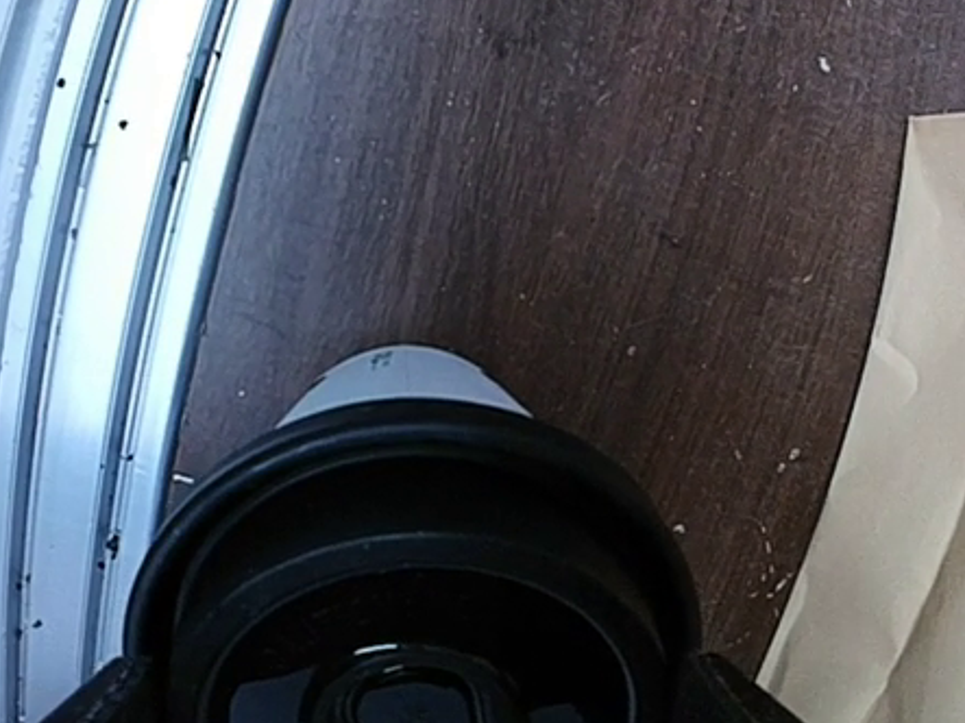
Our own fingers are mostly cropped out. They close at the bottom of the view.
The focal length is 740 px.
Current distance from fingertips to the black lid at (406, 558)? around 2.8 centimetres
